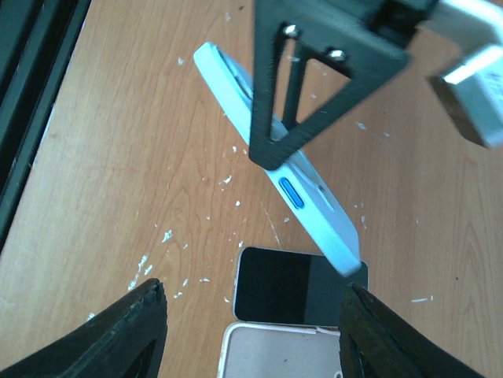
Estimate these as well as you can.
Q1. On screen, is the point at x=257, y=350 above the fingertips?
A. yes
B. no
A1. B.

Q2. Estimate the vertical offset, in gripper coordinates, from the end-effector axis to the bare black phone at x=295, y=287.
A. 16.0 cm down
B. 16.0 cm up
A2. A.

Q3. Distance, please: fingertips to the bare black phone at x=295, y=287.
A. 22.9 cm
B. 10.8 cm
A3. A.

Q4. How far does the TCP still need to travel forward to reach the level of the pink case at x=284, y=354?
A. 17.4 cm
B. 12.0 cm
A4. B.

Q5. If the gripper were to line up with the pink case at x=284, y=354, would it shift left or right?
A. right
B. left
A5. A.

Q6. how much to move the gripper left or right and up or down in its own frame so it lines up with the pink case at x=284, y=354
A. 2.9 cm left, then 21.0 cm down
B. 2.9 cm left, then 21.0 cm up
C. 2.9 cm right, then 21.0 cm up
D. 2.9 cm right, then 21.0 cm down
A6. D.

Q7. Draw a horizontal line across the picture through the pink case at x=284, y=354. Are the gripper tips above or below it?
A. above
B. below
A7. A.

